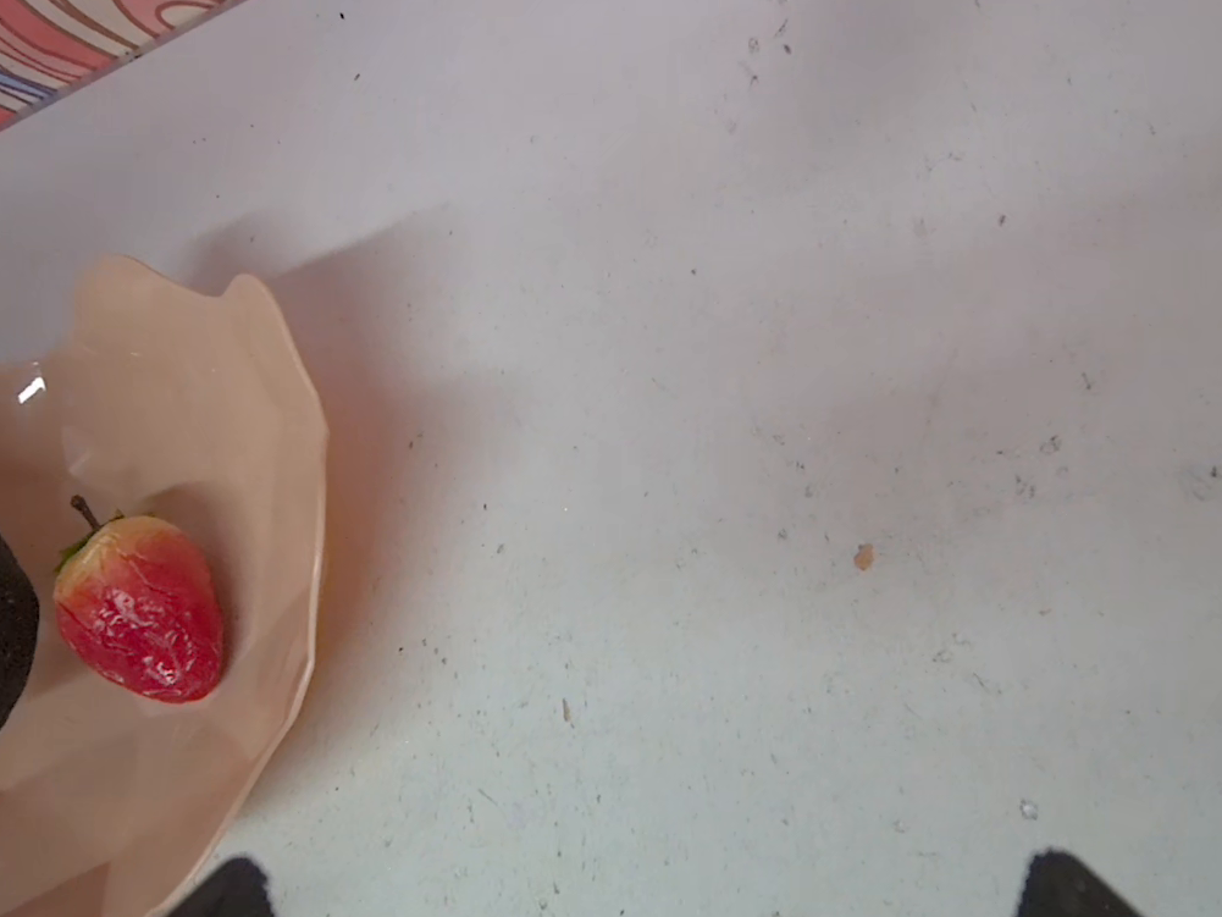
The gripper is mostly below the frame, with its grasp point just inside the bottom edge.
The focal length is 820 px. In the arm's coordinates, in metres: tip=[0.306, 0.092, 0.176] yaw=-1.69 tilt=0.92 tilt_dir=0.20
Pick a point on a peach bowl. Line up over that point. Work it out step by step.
Peach bowl: pixel (269, 413)
Spot straight below the gripper: (842, 834)
Offset right in the picture ~ -0.210 m
Offset up in the picture ~ 0.144 m
Picture right, in the arm's axes = (cos(yaw), sin(yaw)) = (cos(-1.69), sin(-1.69)) = (-0.119, -0.993)
Picture up, in the arm's axes = (-sin(yaw), cos(yaw)) = (0.993, -0.119)
Move = offset right * picture right + offset up * picture up = -0.210 * (-0.119, -0.993) + 0.144 * (0.993, -0.119) = (0.168, 0.191) m
Target = tip + move = (0.306, 0.092) + (0.168, 0.191) = (0.474, 0.283) m
Distance to move = sqrt(0.168**2 + 0.191**2) = 0.254 m
Lined up to begin with (within 0.02 m)? 0.254 >= 0.02, so no
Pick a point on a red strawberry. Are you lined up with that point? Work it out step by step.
Red strawberry: pixel (138, 608)
Spot straight below the gripper: (842, 834)
Offset right in the picture ~ -0.245 m
Offset up in the picture ~ 0.070 m
Picture right, in the arm's axes = (cos(yaw), sin(yaw)) = (cos(-1.69), sin(-1.69)) = (-0.119, -0.993)
Picture up, in the arm's axes = (-sin(yaw), cos(yaw)) = (0.993, -0.119)
Move = offset right * picture right + offset up * picture up = -0.245 * (-0.119, -0.993) + 0.070 * (0.993, -0.119) = (0.099, 0.235) m
Target = tip + move = (0.306, 0.092) + (0.099, 0.235) = (0.405, 0.327) m
Distance to move = sqrt(0.099**2 + 0.235**2) = 0.255 m
Lined up (within 0.02 m)? 0.255 >= 0.02, so no
